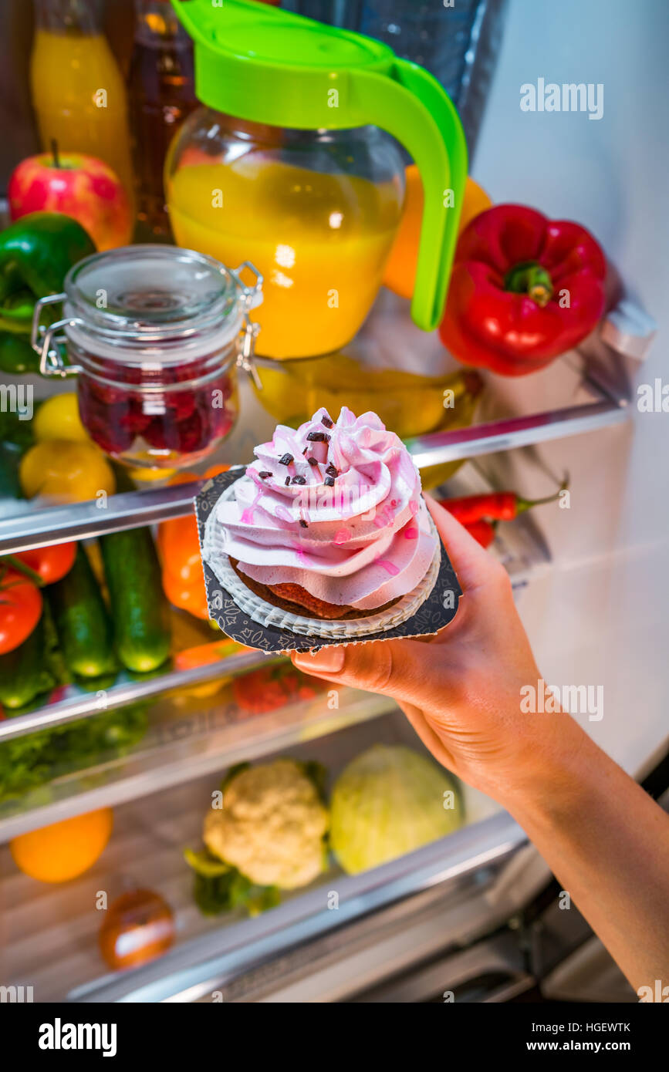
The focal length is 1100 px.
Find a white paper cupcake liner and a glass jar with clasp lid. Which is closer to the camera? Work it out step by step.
White paper cupcake liner: at (302, 621), depth ≈ 42.2 cm
Glass jar with clasp lid: at (152, 351), depth ≈ 46.6 cm
Comparison: 42.2 < 46.6
Answer: white paper cupcake liner
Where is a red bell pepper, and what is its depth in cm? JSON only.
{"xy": [521, 291], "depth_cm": 57.1}
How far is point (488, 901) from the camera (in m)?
0.76
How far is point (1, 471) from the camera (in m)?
0.50
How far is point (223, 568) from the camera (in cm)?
43.6
